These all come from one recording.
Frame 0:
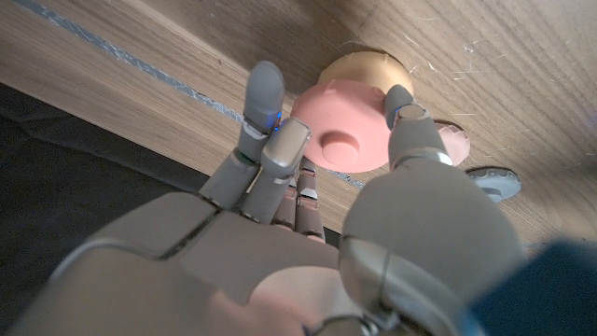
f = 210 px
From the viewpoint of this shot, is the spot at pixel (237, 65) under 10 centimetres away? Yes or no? no
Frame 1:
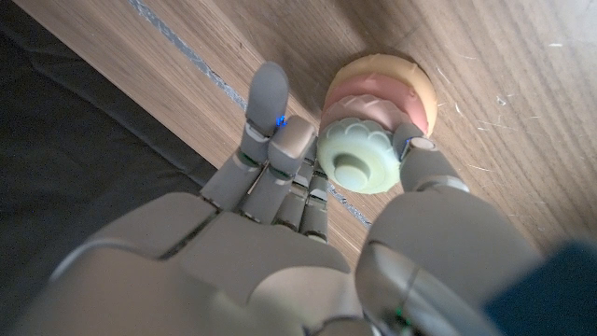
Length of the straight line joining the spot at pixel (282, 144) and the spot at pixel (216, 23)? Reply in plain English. 18.3 centimetres or so.
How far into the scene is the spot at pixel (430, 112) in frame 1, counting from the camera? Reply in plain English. I'd estimate 14.9 centimetres.
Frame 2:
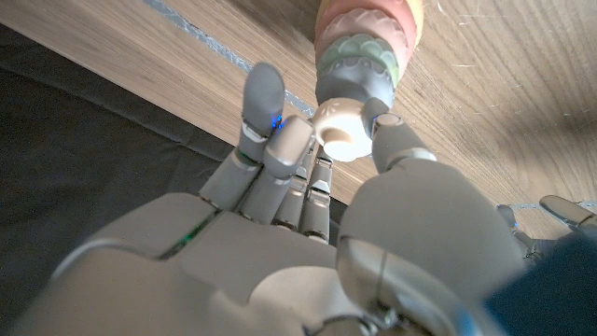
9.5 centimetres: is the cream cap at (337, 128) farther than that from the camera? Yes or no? yes
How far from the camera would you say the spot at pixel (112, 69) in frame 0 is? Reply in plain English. Estimated at 26.5 centimetres.
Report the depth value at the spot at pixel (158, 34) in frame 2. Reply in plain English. Close to 26.7 centimetres.
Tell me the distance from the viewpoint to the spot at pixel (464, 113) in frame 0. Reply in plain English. Around 19.4 centimetres.
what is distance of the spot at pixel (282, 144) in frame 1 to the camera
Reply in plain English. 8.6 centimetres from the camera.
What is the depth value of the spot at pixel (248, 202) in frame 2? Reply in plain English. About 9.3 centimetres from the camera.
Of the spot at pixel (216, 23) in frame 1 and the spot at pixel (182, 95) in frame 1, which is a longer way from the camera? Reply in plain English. Farther: the spot at pixel (182, 95) in frame 1
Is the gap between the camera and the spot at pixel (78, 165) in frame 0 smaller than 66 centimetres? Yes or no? yes
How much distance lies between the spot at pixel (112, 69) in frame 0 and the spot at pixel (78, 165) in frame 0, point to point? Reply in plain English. Straight line: 23.2 centimetres.
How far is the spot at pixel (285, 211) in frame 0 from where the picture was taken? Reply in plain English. About 12.2 centimetres.
